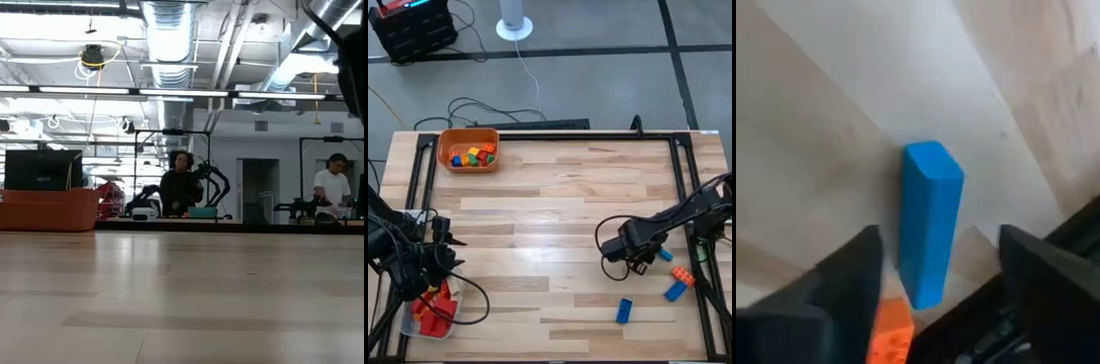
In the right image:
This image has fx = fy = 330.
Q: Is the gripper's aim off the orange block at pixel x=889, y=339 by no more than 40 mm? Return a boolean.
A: False
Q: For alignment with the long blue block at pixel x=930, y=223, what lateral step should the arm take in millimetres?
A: Left by 5 mm
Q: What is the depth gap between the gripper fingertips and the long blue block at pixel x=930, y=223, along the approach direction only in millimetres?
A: 8 mm
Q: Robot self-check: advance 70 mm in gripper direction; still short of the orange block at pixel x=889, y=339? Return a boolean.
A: False
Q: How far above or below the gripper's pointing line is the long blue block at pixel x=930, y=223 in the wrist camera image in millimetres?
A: Up by 2 mm
